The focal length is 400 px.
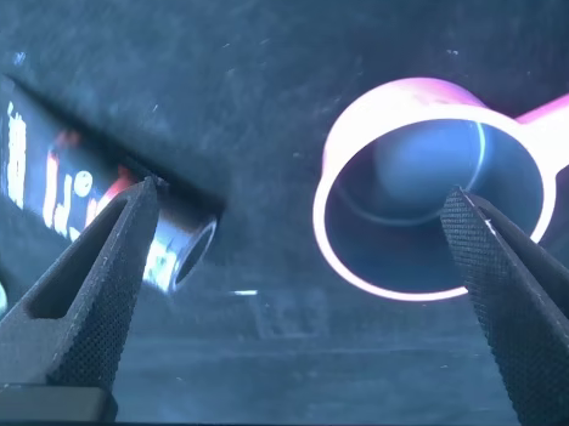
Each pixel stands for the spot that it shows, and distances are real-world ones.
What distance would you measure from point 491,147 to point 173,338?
0.801 ft

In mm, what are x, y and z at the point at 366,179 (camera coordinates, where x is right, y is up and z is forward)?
(42, 17, 206)

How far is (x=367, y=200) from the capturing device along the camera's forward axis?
8.36 inches

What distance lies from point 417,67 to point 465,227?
88 millimetres

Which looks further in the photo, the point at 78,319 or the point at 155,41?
the point at 155,41

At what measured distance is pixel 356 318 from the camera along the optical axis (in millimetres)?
263

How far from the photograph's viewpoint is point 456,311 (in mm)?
250

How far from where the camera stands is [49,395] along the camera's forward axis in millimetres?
62

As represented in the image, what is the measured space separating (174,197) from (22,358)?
13.8cm

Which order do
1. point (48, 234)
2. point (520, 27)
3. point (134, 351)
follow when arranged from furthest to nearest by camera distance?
1. point (134, 351)
2. point (48, 234)
3. point (520, 27)

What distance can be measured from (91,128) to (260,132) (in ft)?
0.295

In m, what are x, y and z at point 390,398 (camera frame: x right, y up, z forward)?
(0.083, -0.145, 0.308)

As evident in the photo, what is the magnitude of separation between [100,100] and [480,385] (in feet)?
1.024

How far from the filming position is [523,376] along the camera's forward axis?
0.087 meters

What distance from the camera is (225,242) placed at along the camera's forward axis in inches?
9.38

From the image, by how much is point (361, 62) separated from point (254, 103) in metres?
0.052

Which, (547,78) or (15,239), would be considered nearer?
(547,78)

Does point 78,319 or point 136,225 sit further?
point 136,225

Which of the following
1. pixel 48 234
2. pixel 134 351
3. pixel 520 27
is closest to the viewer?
pixel 520 27

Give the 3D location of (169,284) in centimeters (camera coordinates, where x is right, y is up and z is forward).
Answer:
(-5.8, -3.6, 19.5)

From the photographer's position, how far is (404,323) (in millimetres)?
260

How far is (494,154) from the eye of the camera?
0.184 meters

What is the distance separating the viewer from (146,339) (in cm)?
29.8
